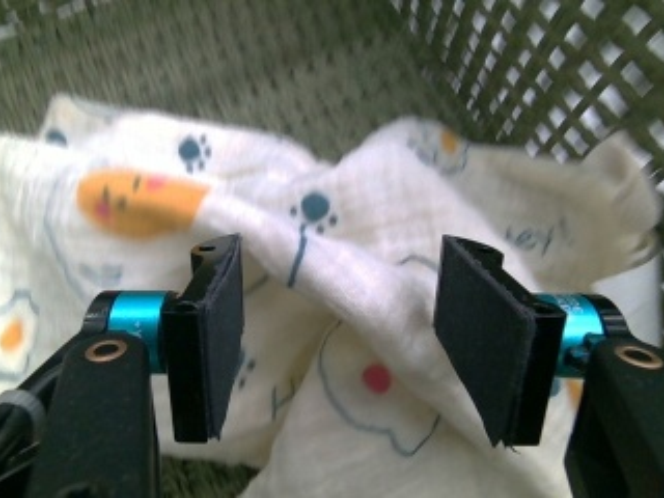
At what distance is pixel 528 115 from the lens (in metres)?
0.168

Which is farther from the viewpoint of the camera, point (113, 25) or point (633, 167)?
point (113, 25)

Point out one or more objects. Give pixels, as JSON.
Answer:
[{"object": "cloth", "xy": [171, 198]}]

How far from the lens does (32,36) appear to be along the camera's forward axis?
0.218m

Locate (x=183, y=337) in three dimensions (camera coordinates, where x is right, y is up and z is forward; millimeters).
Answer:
(-24, -14, 72)

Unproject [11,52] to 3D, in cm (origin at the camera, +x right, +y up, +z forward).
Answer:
(-16.3, 10.0, 21.5)

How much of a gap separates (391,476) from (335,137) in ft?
0.448

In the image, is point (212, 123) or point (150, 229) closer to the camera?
point (150, 229)

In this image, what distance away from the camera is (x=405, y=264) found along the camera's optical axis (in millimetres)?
135

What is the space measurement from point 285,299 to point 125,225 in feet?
0.184

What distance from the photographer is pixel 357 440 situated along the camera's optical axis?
0.123m

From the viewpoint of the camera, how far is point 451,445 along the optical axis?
134 mm

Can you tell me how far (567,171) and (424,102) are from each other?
75mm

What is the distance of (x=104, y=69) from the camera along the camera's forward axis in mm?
213

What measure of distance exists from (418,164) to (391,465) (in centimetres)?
9.2

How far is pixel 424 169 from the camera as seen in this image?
150 mm

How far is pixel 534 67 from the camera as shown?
15.6 centimetres

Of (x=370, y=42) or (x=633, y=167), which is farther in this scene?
(x=370, y=42)
